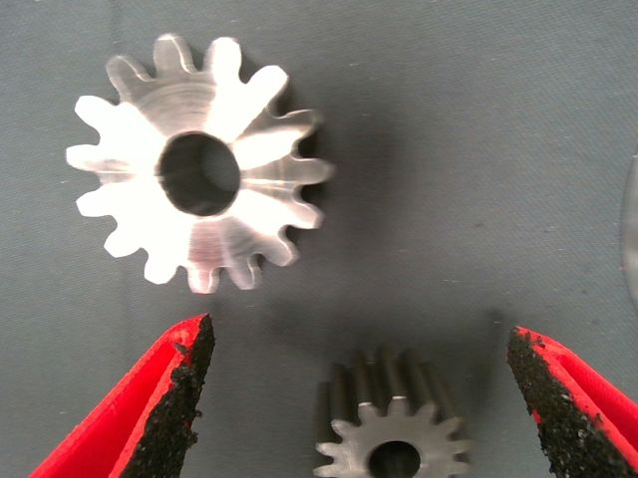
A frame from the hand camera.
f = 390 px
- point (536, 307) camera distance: 119 mm.
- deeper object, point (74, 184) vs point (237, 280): Point (74, 184).
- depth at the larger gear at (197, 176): 99 mm.
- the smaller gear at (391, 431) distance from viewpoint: 100 mm.
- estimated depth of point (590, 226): 112 mm.
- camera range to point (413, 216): 111 mm.
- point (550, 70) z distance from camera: 102 mm.
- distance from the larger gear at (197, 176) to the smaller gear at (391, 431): 82 mm.
